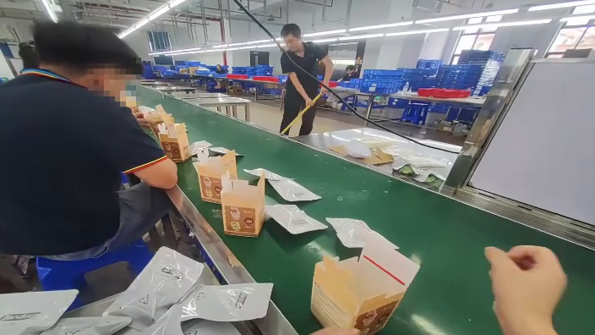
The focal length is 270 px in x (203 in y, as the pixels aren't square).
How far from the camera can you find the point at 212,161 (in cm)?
65.6

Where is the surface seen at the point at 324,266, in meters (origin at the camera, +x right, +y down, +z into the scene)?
(0.031, 0.152, 0.302)

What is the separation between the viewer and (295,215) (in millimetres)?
609

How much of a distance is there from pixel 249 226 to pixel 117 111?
1.705ft

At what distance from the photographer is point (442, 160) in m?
1.120

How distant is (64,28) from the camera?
1.930ft

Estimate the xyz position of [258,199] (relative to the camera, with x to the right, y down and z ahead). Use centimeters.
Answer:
(-7.8, 8.5, 52.8)

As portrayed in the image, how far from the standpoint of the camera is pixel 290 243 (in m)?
0.565

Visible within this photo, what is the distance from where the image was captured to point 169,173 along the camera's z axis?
0.722m

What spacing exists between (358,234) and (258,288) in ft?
0.757

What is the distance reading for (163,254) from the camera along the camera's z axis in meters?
0.433

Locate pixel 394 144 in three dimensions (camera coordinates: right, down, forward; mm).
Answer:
(451, -144, 1293)

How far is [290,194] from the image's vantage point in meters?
0.702

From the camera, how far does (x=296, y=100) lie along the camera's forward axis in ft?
9.346

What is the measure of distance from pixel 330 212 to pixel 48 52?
82.3cm
